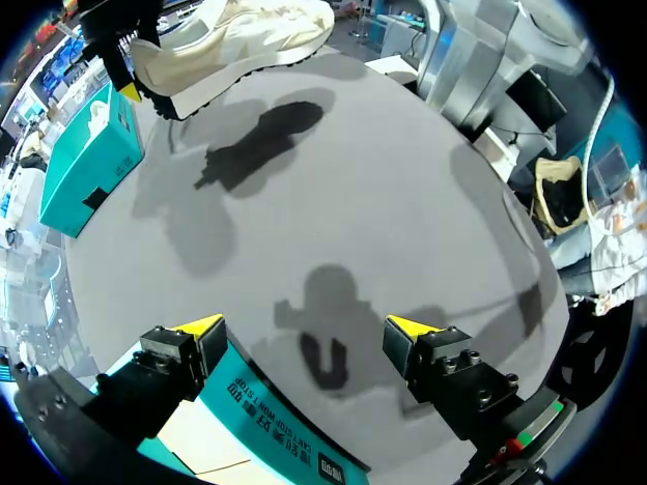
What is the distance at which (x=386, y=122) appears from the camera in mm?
382

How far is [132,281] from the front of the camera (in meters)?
0.276

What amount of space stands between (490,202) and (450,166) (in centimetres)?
11.6

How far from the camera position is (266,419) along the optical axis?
0.597ft

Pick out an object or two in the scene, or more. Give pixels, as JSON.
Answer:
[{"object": "shoe", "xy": [241, 35]}]

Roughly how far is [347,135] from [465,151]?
26.6 centimetres

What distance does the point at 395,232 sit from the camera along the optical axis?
321 mm

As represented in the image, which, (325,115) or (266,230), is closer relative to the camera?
(266,230)

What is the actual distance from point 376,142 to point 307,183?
6.16 inches

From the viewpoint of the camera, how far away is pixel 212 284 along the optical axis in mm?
288

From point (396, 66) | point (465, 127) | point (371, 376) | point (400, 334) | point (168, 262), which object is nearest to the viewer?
point (400, 334)

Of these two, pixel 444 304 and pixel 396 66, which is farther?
pixel 396 66

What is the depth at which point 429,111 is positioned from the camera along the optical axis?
405 mm

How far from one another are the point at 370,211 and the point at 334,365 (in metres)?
0.230

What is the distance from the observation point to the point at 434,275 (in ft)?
1.004

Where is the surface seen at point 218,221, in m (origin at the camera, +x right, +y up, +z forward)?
(-0.164, 0.033, 0.314)

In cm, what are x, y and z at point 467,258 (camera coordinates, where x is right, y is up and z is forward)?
(24.5, -2.8, 31.6)

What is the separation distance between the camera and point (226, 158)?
0.345 metres
